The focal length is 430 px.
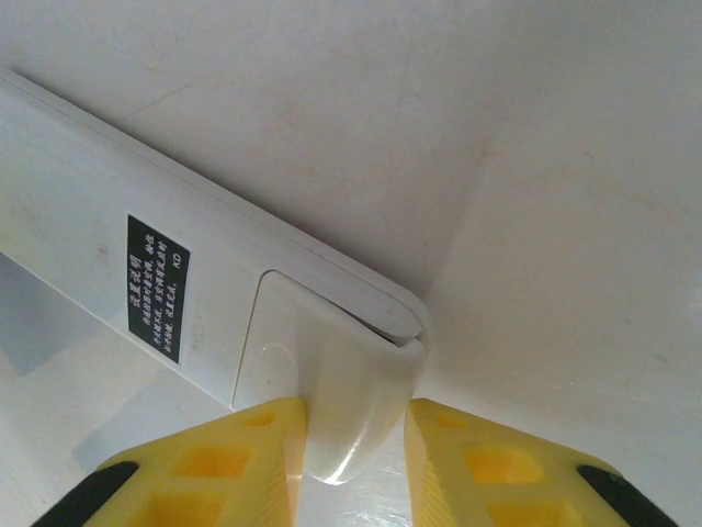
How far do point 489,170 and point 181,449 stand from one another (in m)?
0.068

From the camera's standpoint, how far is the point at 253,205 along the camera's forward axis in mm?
92

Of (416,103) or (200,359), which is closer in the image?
(416,103)

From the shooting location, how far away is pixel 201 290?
0.089 metres

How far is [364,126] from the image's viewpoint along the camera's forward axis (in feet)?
0.262

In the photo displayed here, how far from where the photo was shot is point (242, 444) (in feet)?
0.231

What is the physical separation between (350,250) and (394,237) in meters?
0.011

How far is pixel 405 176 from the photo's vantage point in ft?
0.266

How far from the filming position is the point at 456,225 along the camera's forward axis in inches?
3.20

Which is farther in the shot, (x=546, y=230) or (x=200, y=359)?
(x=200, y=359)

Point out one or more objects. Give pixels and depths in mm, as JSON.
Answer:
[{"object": "remote control", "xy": [121, 209], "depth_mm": 92}]

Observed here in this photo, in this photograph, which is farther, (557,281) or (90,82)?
(90,82)

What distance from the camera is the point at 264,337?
0.086 m

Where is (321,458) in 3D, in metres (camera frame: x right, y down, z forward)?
(-0.006, 0.042, 0.092)

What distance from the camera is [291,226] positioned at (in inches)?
3.53

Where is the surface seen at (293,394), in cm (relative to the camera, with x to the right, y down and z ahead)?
(-1.1, 2.7, 8.8)

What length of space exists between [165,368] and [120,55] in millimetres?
98

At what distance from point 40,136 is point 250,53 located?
0.180 feet
